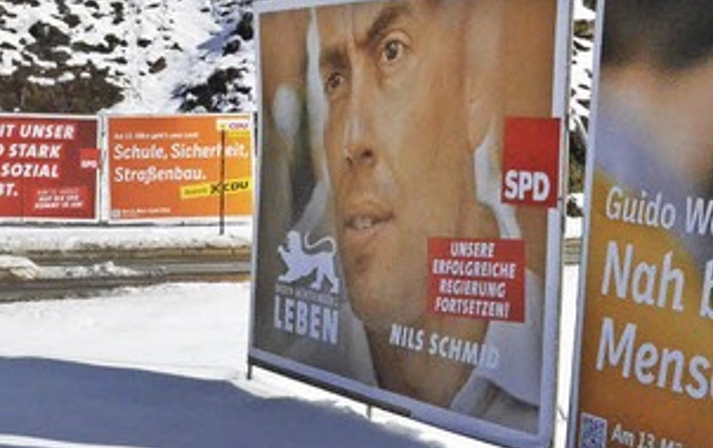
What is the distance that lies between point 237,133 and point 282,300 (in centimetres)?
1758

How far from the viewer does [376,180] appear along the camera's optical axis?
829 cm

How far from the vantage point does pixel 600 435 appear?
6.52 m

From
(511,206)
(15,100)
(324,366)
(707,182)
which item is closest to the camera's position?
(707,182)

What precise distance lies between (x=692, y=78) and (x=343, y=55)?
3054 millimetres

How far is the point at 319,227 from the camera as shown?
8940 millimetres

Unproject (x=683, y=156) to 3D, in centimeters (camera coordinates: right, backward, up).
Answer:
(149, -605, 31)

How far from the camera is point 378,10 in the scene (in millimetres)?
8214

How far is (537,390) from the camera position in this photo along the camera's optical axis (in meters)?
7.05

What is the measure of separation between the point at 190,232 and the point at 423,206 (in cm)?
1744

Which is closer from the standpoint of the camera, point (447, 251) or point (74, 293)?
point (447, 251)

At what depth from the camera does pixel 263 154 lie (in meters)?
9.73

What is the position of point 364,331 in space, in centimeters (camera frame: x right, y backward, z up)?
(5, -848, -68)

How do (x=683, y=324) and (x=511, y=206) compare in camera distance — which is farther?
(x=511, y=206)

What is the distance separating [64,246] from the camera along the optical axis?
22242 mm

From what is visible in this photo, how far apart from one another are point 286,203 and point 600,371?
3432 millimetres

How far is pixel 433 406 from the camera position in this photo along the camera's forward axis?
7773 mm

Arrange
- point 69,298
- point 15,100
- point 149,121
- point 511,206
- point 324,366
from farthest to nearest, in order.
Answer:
1. point 15,100
2. point 149,121
3. point 69,298
4. point 324,366
5. point 511,206

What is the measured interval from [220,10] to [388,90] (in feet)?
101

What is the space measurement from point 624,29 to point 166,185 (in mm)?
20674

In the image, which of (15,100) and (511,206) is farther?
(15,100)

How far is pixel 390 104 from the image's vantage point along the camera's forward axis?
26.7ft

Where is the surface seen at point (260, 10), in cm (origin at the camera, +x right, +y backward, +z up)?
(-68, -960, 153)
